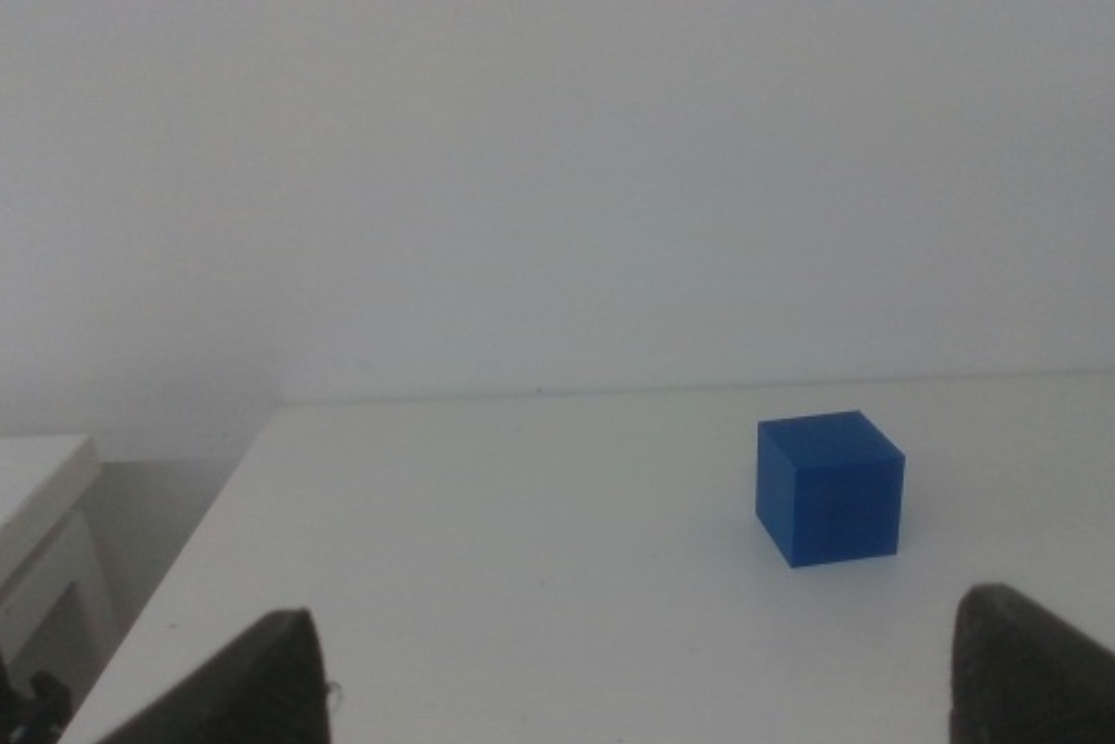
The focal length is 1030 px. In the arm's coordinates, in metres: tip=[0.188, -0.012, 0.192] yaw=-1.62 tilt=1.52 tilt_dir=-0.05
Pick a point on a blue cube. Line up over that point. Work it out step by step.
Blue cube: pixel (829, 463)
Spot straight below the gripper: below the picture
Gap right in the picture ≈ 0.089 m
Gap up in the picture ≈ 0.302 m
Picture right, in the arm's axes = (cos(yaw), sin(yaw)) = (cos(-1.62), sin(-1.62)) = (-0.049, -0.999)
Picture up, in the arm's axes = (-sin(yaw), cos(yaw)) = (0.999, -0.049)
Move = gap right × picture right + gap up × picture up = 0.089 × (-0.049, -0.999) + 0.302 × (0.999, -0.049) = (0.297, -0.104) m
New position = tip + move = (0.188, -0.012) + (0.297, -0.104) = (0.485, -0.116) m
Length of the move = √(0.297² + (-0.104)²) = 0.315 m
Already lined up (within 0.02 m)? 0.315 ≥ 0.02, so no
